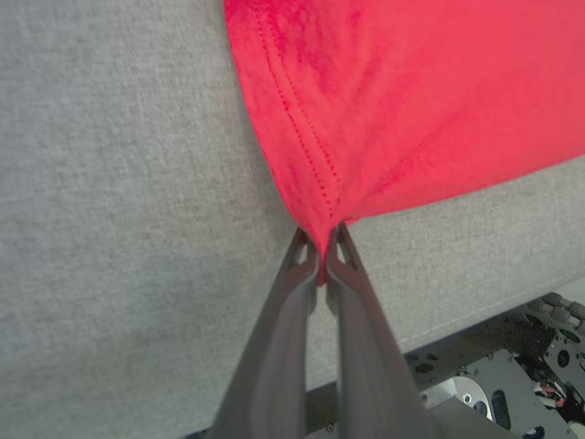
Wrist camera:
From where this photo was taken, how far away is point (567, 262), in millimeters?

165

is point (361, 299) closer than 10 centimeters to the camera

yes

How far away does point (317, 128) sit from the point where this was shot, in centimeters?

11.4

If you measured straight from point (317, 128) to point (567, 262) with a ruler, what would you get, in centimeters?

17.7

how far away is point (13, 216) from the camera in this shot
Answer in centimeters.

10.0

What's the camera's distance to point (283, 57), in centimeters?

11.4

